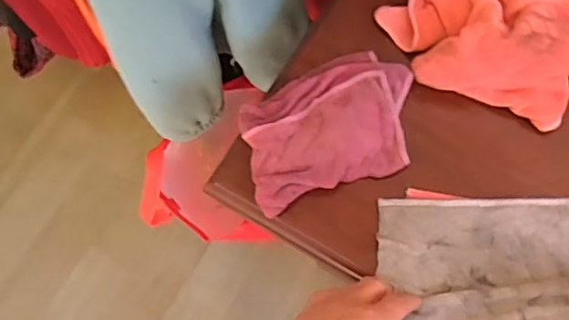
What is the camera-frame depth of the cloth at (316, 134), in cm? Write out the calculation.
Edges: (242, 138), (413, 77)
Real span across the view ≈ 16.8 cm
Span in pixels = √((413 − 242)² + (138 − 77)²) = 182 px
Focal length ≈ 570 px
Depth = focal length × real span ÷ span in pixels = 570 × 16.8 ÷ 182 = 52.6 cm
